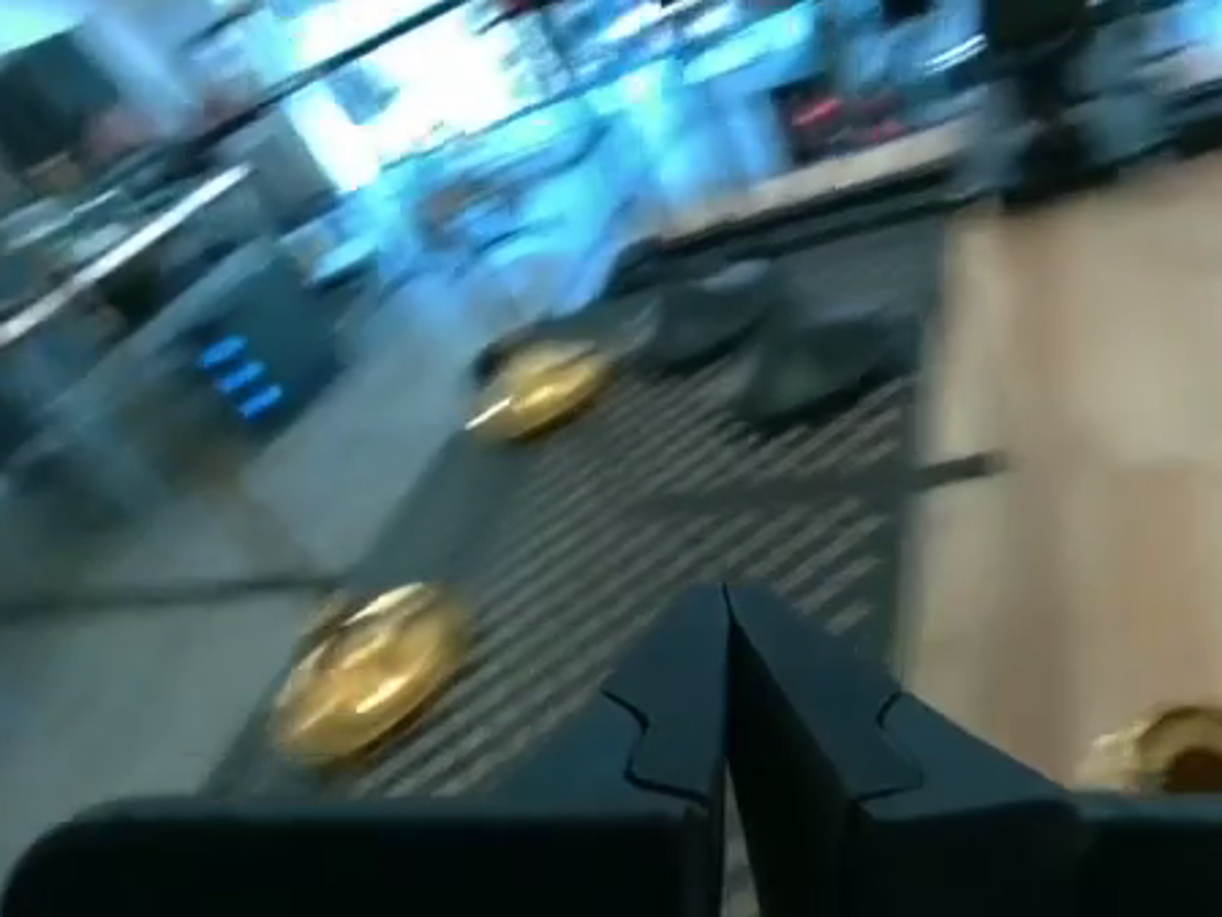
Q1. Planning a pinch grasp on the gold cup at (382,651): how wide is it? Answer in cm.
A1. ~7.0 cm

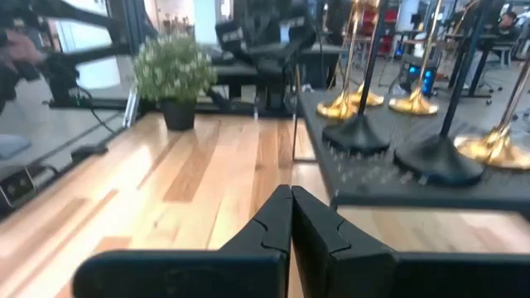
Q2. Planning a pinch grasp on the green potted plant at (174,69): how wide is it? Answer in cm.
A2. ~15.5 cm

